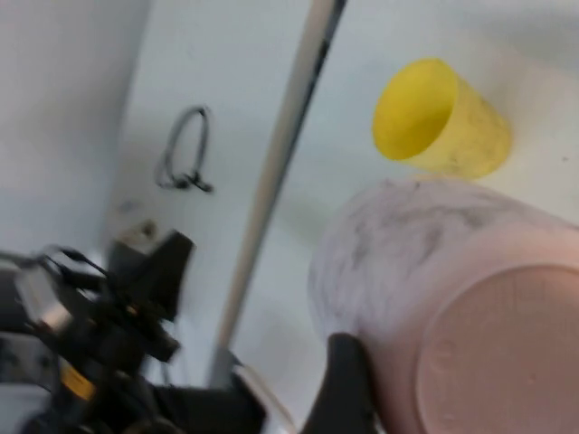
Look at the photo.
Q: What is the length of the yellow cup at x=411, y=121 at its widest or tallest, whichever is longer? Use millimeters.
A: 103 millimeters.
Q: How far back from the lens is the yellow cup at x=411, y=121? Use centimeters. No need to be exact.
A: 44 centimeters.
